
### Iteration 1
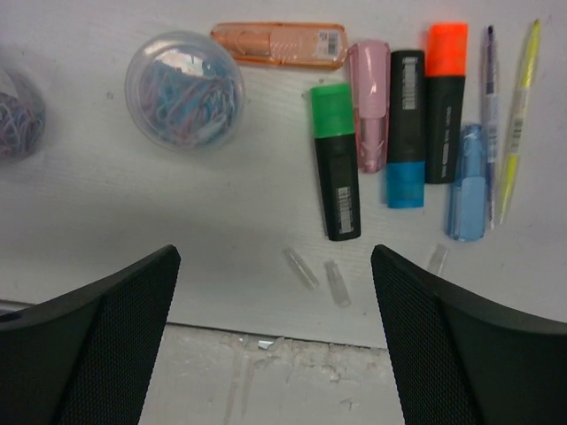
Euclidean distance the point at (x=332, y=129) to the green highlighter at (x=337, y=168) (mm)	25
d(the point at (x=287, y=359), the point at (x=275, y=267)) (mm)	71
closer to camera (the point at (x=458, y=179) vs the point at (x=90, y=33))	point at (x=90, y=33)

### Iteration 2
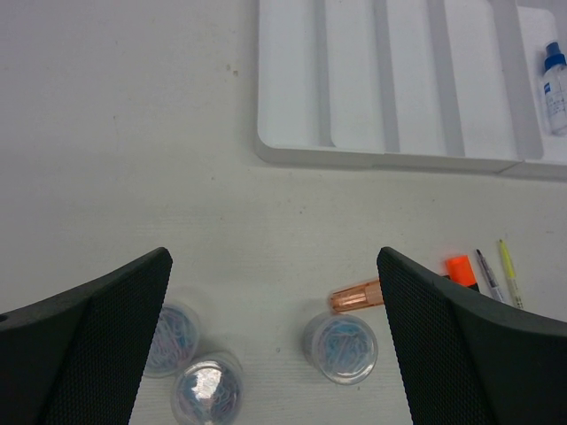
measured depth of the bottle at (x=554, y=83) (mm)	455
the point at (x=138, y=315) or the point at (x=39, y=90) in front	point at (x=138, y=315)

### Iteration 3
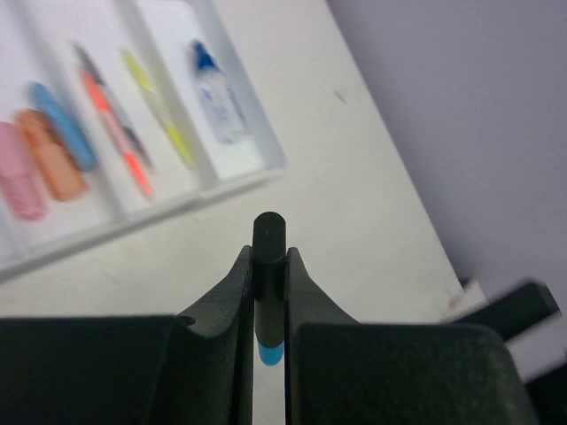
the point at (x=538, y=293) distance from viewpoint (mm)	192
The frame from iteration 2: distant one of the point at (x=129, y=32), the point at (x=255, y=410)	point at (x=129, y=32)
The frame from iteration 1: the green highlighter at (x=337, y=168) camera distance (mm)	227
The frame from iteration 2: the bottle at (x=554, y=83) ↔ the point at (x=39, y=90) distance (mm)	625
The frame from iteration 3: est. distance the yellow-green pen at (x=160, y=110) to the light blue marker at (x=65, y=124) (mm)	104
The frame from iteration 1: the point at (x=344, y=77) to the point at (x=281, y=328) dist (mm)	183
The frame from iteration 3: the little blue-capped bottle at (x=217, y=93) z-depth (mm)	416
